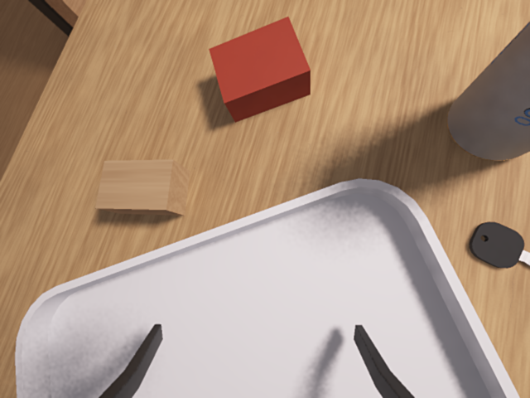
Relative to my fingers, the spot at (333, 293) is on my right.
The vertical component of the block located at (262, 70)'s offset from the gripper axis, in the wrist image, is 6.0 inches up.
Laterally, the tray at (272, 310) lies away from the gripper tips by 0.3 inches right.
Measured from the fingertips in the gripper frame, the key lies 5.6 inches right, 1.7 inches up and 0.7 inches forward.
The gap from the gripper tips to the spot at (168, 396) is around 3.3 inches.
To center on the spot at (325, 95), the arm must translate right.
